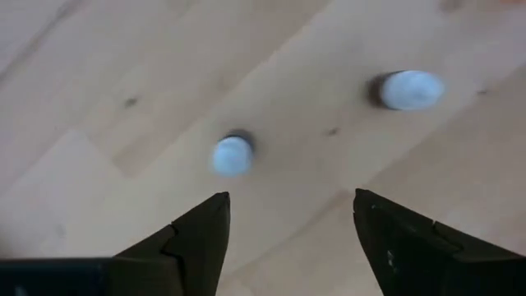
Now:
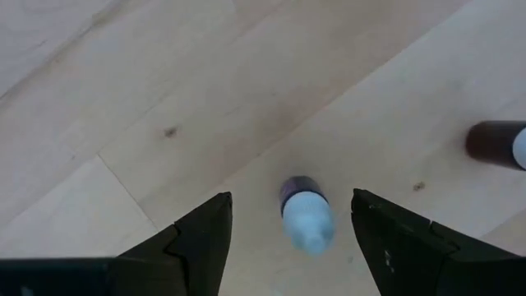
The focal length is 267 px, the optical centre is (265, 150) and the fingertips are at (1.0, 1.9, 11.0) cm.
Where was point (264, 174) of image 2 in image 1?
[209, 129]
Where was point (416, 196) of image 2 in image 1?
[330, 139]
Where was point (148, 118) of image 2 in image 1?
[113, 91]
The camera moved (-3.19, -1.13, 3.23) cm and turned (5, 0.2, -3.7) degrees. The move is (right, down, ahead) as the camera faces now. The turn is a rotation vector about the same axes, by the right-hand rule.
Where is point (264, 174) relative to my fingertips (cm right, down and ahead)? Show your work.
In image 1: (209, 129)
Lens distortion: small
Without the rotation = (209, 129) rotated by (-5, -0.2, 3.7) degrees = (209, 149)
Disparity in x = 209 - 264 = -55 px
Pixels from centre = 209 - 265 = -56 px
Depth = (focal length * move right - pixels from centre * move ahead) / disparity = (267 * (-3.19) - (-56) * 3.23) / (-55) = (-851.73 - (-180.88)) / (-55) = -670.85 / (-55) = 12.2 cm
Right of the camera = (x - centre x) * depth / focal length = (264 - 265) * 12.2 / 267 = 0.0 cm
Down from the camera = (y - centre y) * depth / focal length = (174 - 150) * 12.2 / 267 = 1.1 cm
Offset = (right, down, depth) - fingertips = (0.0, 1.1, 12.2) - (1.0, 1.9, 11.0) = (-1.0, -0.8, 1.2) cm
Would closing now pinch that exact spot? maybe
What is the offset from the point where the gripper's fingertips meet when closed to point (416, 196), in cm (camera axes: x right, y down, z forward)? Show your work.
In image 1: (330, 139)
Lens distortion: small
Without the rotation = (330, 139) rotated by (-5, -0.2, 3.7) degrees = (329, 166)
Disparity in x = 329 - 416 = -87 px
Pixels from centre = 329 - 265 = 64 px
Depth = (focal length * move right - pixels from centre * move ahead) / disparity = (267 * (-3.19) - 64 * 3.23) / (-87) = (-851.73 - 206.72) / (-87) = -1058.45 / (-87) = 12.2 cm
Right of the camera = (x - centre x) * depth / focal length = (416 - 265) * 12.2 / 267 = 6.9 cm
Down from the camera = (y - centre y) * depth / focal length = (196 - 150) * 12.2 / 267 = 2.1 cm
Offset = (right, down, depth) - fingertips = (6.9, 2.1, 12.2) - (1.0, 1.9, 11.0) = (5.9, 0.2, 1.2) cm
Would closing now pinch that exact spot? no
